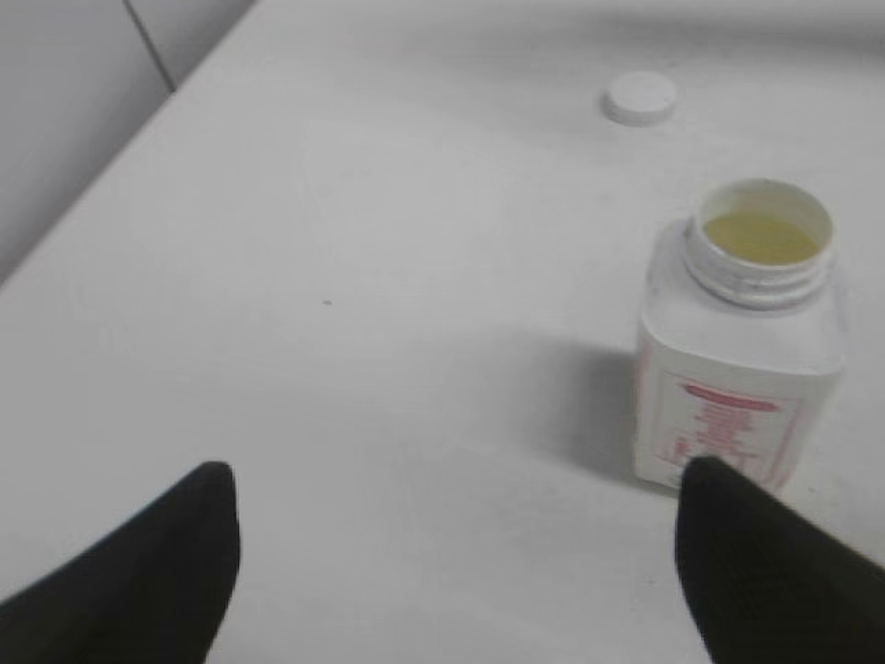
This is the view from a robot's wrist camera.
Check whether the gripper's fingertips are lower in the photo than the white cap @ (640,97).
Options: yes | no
yes
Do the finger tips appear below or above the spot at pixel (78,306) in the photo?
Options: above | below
below
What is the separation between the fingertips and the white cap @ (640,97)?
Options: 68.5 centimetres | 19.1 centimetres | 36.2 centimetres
36.2 centimetres
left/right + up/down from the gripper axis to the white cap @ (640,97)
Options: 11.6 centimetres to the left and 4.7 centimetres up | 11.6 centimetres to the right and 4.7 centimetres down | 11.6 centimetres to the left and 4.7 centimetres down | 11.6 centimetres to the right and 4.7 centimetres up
11.6 centimetres to the right and 4.7 centimetres up
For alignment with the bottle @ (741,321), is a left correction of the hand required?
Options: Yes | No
No
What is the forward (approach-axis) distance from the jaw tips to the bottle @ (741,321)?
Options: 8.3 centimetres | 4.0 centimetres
8.3 centimetres
